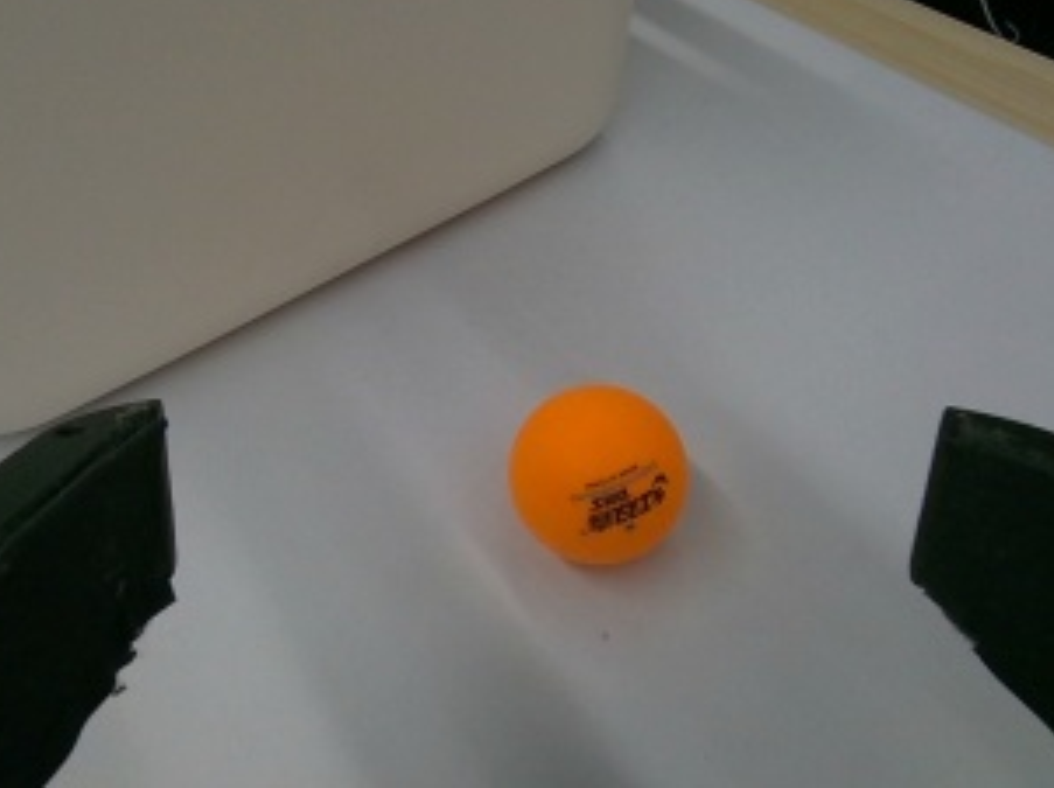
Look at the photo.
how wide the orange ball is?
(A) 8.2 cm (B) 2.5 cm (C) 5.5 cm (D) 3.7 cm
(D)
